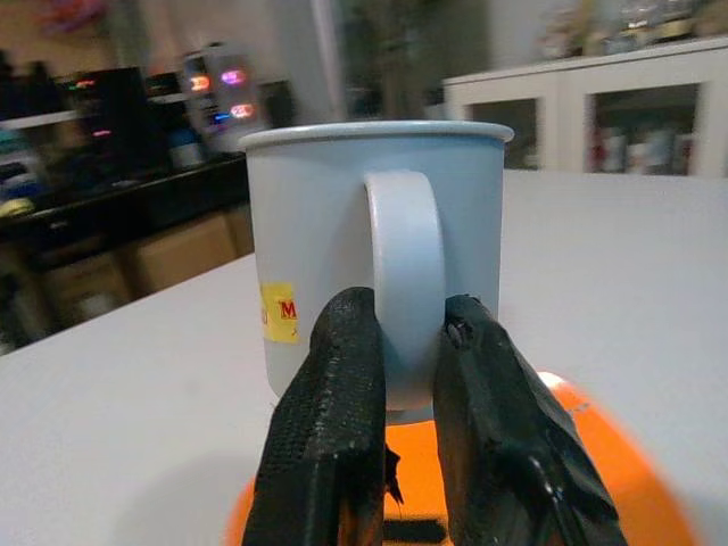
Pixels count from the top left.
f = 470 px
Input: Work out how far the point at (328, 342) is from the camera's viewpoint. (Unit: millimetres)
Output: 75mm
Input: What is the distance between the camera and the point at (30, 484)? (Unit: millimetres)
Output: 339mm
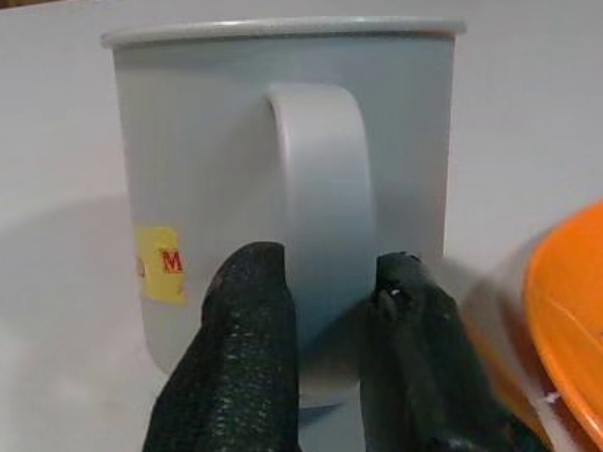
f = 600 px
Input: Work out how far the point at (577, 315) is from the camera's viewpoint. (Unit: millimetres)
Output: 182mm
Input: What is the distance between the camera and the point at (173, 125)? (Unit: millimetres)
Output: 113mm
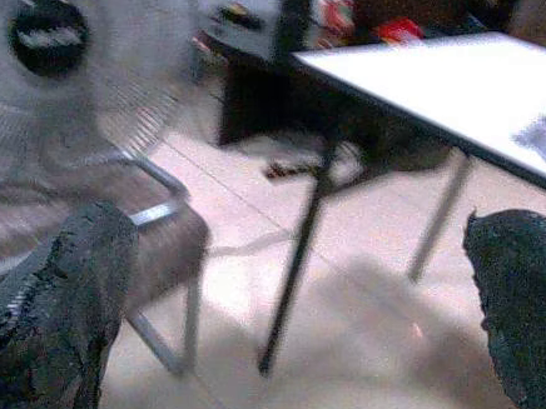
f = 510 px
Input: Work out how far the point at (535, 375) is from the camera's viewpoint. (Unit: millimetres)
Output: 78mm
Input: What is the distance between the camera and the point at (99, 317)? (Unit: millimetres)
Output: 79mm
